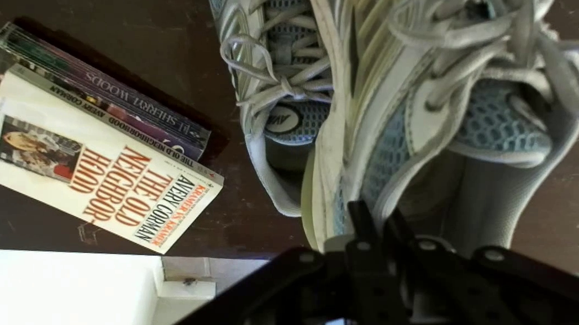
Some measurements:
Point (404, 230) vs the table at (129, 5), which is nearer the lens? point (404, 230)
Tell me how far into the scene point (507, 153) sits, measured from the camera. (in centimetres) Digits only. 13.9
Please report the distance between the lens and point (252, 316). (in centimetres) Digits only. 9.5
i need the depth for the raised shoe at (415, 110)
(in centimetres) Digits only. 14.4
